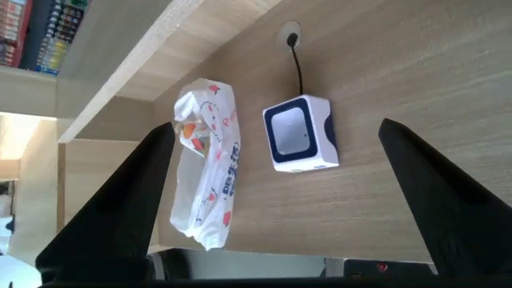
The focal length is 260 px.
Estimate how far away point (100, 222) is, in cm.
7.2
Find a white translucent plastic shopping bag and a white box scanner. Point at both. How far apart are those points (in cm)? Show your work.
White translucent plastic shopping bag: at (205, 109), depth ≈ 48.8 cm
White box scanner: at (298, 119), depth ≈ 39.6 cm
Difference in the image plane ≈ 16.1 cm
Depth difference = 48.8 - 39.6 = 9.2 cm
Total distance = √(difference in the image plane² + depth difference²) = √(16.1² + 9.2²) = 18.5 cm
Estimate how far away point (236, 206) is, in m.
0.552
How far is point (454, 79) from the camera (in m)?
0.314
